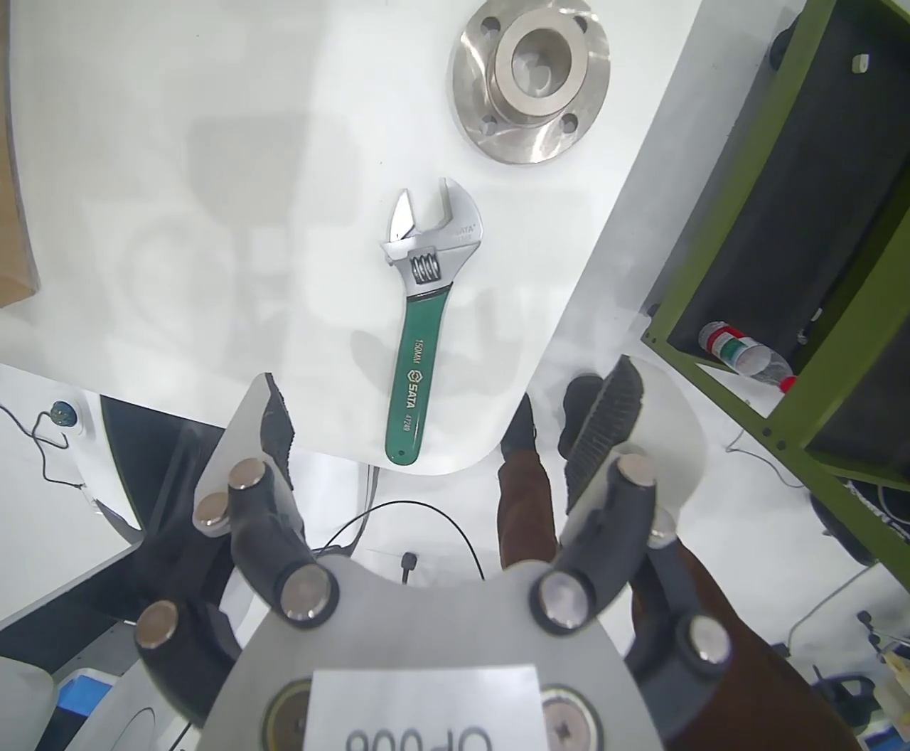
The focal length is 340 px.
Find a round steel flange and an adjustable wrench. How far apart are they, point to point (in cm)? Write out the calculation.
Round steel flange: at (531, 75), depth ≈ 11.5 cm
Adjustable wrench: at (423, 333), depth ≈ 16.3 cm
Gap in the image plane ≈ 9.6 cm
Depth gap = 16.3 - 11.5 = 4.8 cm
Distance = √(gap in the image plane² + depth gap²) = √(9.6² + 4.8²) = 10.7 cm
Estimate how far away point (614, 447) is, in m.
0.089
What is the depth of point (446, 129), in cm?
13.1
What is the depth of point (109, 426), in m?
0.547
